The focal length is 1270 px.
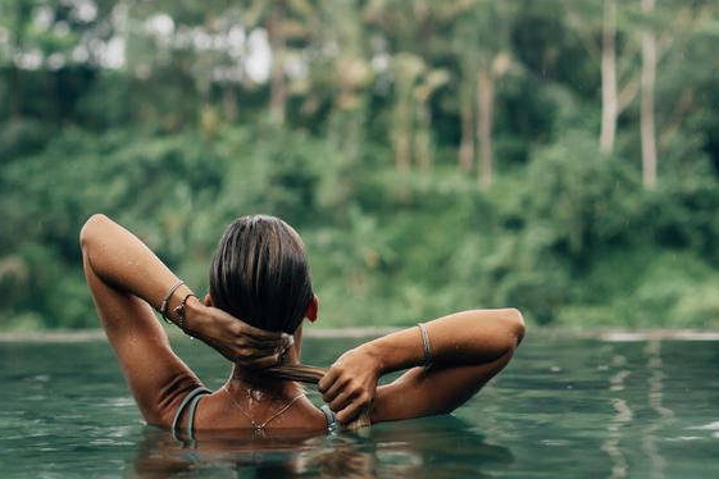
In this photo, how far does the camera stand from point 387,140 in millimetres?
33922

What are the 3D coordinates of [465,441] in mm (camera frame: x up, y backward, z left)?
(-762, -4907, -398)

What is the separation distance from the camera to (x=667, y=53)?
3111 centimetres

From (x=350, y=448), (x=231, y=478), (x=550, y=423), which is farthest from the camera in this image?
(x=550, y=423)

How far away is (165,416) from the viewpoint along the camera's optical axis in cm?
471

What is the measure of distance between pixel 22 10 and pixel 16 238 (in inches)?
295

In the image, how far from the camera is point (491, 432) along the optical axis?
5245 millimetres

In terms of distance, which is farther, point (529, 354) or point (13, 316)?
point (13, 316)

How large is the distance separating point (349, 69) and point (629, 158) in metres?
7.10

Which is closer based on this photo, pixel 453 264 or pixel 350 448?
pixel 350 448

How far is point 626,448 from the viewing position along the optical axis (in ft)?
15.6

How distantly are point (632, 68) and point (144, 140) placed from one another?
12.4 meters

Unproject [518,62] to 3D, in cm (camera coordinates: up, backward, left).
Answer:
(478, -3438, -425)

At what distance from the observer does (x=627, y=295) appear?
28117 millimetres

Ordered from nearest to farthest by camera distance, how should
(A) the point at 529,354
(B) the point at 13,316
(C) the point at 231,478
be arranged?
(C) the point at 231,478 < (A) the point at 529,354 < (B) the point at 13,316

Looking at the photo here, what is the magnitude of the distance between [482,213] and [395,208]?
2315mm

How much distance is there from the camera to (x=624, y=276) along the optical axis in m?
28.9

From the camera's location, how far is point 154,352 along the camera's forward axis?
4.46m

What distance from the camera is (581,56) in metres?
35.0

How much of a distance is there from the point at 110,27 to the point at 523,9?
440 inches

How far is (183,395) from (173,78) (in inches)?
1168

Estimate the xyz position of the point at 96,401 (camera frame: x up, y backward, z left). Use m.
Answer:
(-0.89, -6.91, 1.44)

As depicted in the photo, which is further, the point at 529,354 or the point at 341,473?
the point at 529,354
